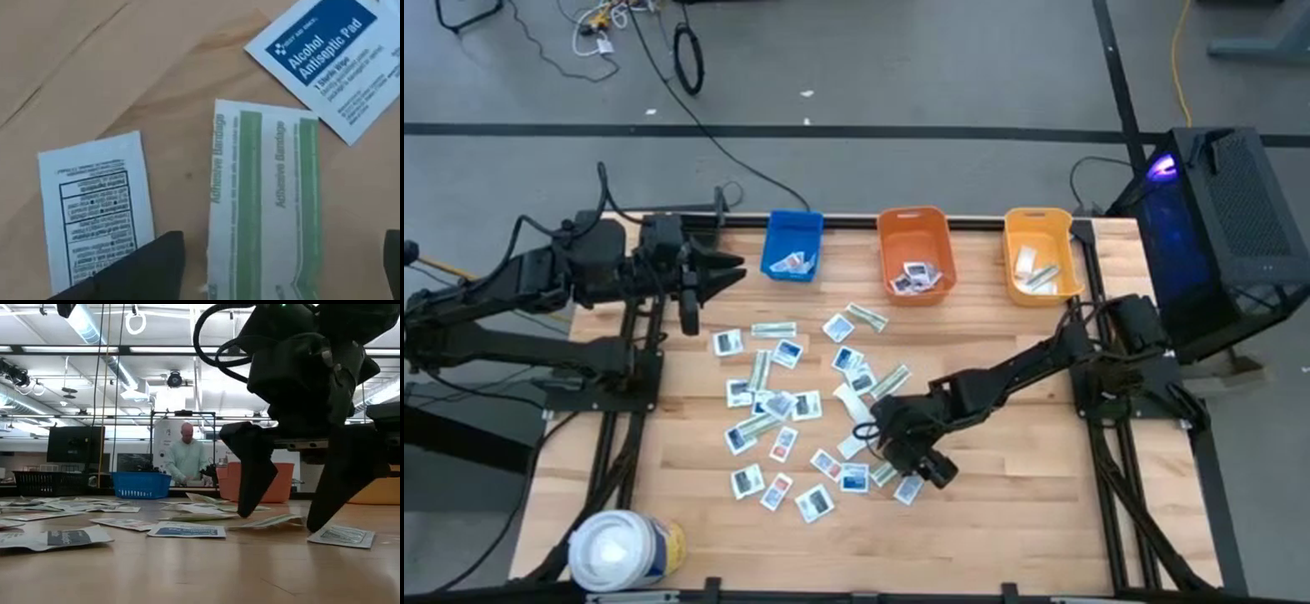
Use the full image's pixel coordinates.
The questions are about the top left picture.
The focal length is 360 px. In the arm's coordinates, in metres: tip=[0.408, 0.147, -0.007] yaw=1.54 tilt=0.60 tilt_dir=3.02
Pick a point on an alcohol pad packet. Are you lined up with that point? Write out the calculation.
Alcohol pad packet: at (341, 54)
Going straight down, the gripper lands at: (286, 245)
Error right in the picture ≈ 0.021 m
Error up in the picture ≈ 0.067 m
Picture right, in the arm's axes = (cos(yaw), sin(yaw)) = (cos(1.54), sin(1.54)) = (0.031, 1.000)
Picture up, in the arm's axes = (-sin(yaw), cos(yaw)) = (-1.000, 0.031)
Move = error right * picture right + error up * picture up = 0.021 * (0.031, 1.000) + 0.067 * (-1.000, 0.031) = (-0.066, 0.023) m
New position = tip + move = (0.408, 0.147) + (-0.066, 0.023) = (0.342, 0.170) m
Length of the move = sqrt((-0.066)^2 + 0.023^2) = 0.070 m
Lined up (within 0.02 m)? 0.070 >= 0.02, so no
